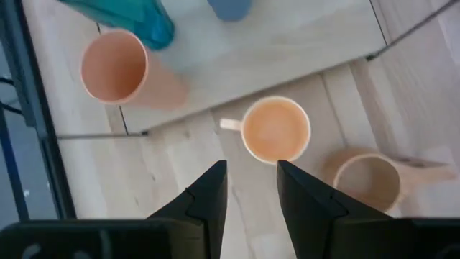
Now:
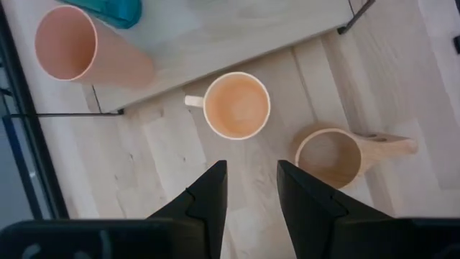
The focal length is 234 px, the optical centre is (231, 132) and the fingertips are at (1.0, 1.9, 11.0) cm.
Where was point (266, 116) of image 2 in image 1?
[307, 141]
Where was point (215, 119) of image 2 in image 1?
[253, 142]
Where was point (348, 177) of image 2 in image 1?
[387, 202]
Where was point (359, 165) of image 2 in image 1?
[398, 191]
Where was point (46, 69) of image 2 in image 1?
[90, 91]
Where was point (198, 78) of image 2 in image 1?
[231, 100]
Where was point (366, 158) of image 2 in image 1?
[406, 184]
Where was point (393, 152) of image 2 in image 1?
[433, 178]
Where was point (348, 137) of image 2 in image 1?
[386, 162]
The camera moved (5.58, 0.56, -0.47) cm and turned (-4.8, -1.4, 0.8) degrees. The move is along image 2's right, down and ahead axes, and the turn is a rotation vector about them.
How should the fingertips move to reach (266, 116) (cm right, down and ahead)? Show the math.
In image 1: (307, 141)
Lens distortion: small
Without the rotation = (307, 141) rotated by (4.8, 1.4, -0.8) degrees = (313, 120)
Parallax in x = 313 − 266 = 47 px
Pixels from centre = 313 − 231 = 82 px
Depth = (focal length × move right − pixels from centre × move ahead) ÷ parallax = (234 × 5.58 − 82 × (-0.47)) ÷ 47 = (1305.72 − (-38.54)) ÷ 47 = 1344.26 ÷ 47 = 28.6 cm
Right of the camera = (x − centre x) × depth ÷ focal length = (266 − 231) × 28.6 ÷ 234 = 4.3 cm
Down from the camera = (y − centre y) × depth ÷ focal length = (116 − 132) × 28.6 ÷ 234 = -2.0 cm
Offset = (right, down, depth) − fingertips = (4.3, -2.0, 28.6) − (1.0, 1.9, 11.0) = (3.3, -3.9, 17.6) cm
Between the fingers? no
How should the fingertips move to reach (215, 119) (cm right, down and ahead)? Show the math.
In image 1: (253, 142)
Lens distortion: small
Without the rotation = (253, 142) rotated by (4.8, 1.4, -0.8) degrees = (259, 122)
Parallax in x = 259 − 215 = 44 px
Pixels from centre = 259 − 231 = 28 px
Depth = (focal length × move right − pixels from centre × move ahead) ÷ parallax = (234 × 5.58 − 28 × (-0.47)) ÷ 44 = (1305.72 − (-13.16)) ÷ 44 = 1318.88 ÷ 44 = 30.0 cm
Right of the camera = (x − centre x) × depth ÷ focal length = (215 − 231) × 30.0 ÷ 234 = -2.1 cm
Down from the camera = (y − centre y) × depth ÷ focal length = (119 − 132) × 30.0 ÷ 234 = -1.7 cm
Offset = (right, down, depth) − fingertips = (-2.1, -1.7, 30.0) − (1.0, 1.9, 11.0) = (-3.1, -3.6, 19.0) cm
Between the fingers? no
